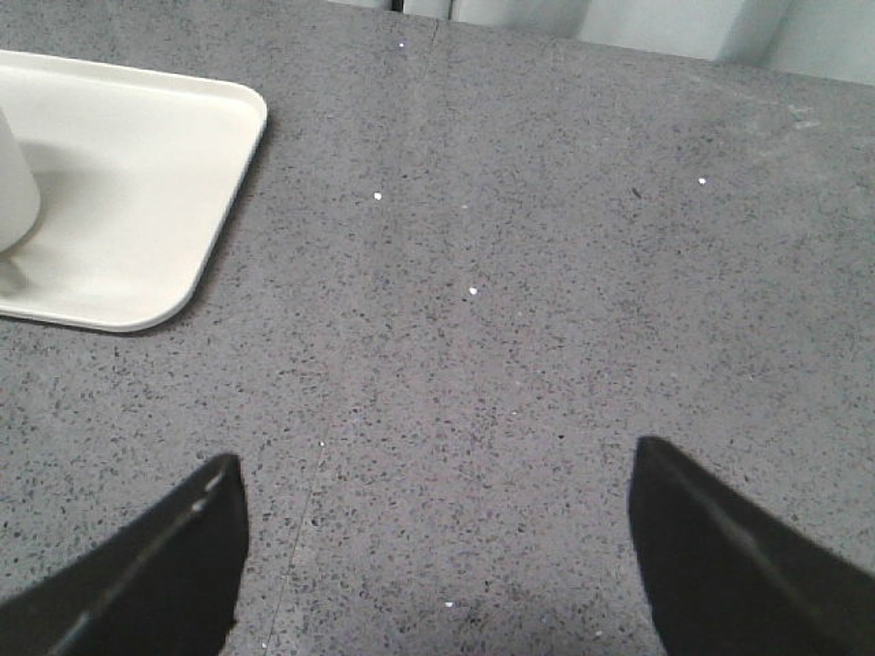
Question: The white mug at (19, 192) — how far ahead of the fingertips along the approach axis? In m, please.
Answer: 0.293

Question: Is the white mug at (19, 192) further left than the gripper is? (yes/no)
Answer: Yes.

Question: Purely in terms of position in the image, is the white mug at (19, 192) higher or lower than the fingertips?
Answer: Higher.

